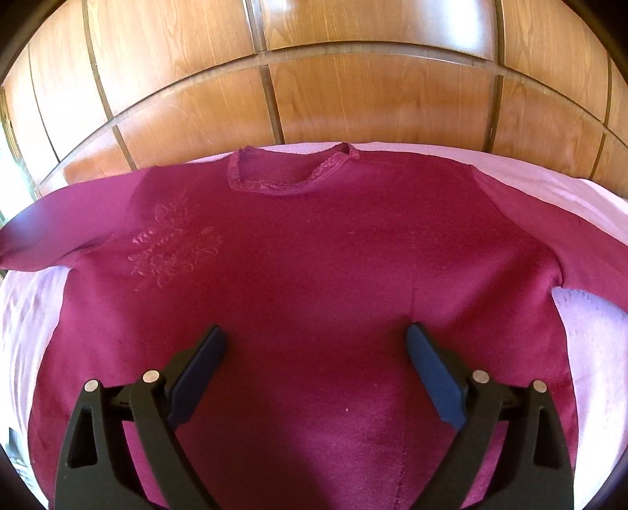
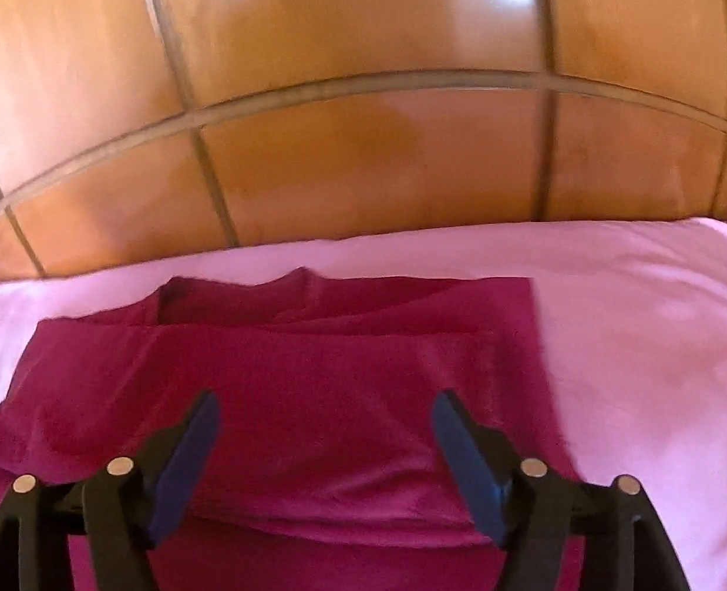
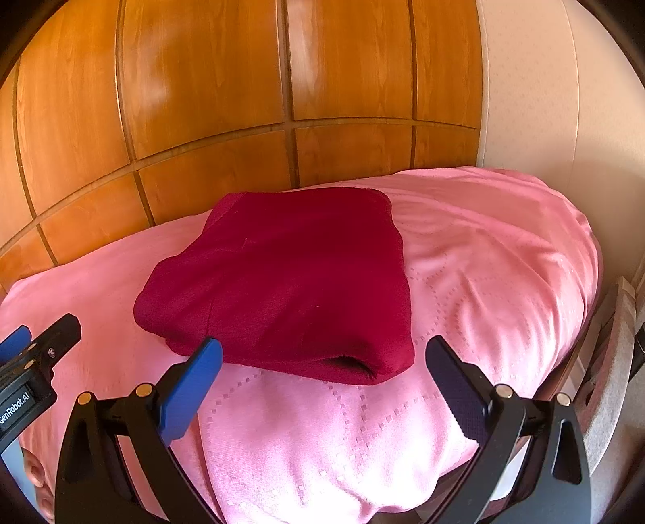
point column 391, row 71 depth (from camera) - 503 mm
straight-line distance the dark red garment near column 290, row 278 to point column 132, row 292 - 234 mm
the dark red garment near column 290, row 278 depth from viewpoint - 157 mm
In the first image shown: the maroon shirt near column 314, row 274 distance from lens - 130 mm
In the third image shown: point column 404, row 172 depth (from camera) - 630 mm
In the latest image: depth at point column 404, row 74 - 518 mm
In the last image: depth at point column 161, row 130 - 389 mm
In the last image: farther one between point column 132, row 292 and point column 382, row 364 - point column 132, row 292
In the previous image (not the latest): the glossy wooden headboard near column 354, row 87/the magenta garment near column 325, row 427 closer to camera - the magenta garment
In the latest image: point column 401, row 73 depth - 512 mm
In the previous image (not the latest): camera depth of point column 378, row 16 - 272 mm
